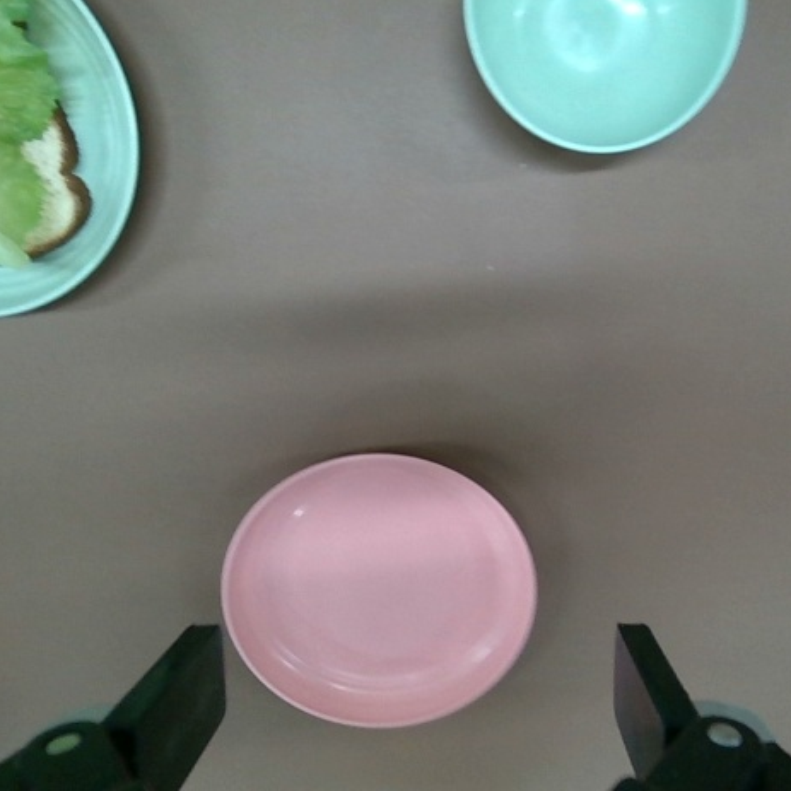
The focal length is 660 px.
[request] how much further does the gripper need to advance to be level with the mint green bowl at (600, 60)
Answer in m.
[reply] 0.214 m forward.
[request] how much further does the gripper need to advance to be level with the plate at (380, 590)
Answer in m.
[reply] 0.276 m forward.
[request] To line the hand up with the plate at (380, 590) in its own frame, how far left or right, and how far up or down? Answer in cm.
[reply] Go 4.6 cm to the left and 9.9 cm down.
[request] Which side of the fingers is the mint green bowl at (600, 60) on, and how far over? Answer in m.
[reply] It's 0.085 m to the right.
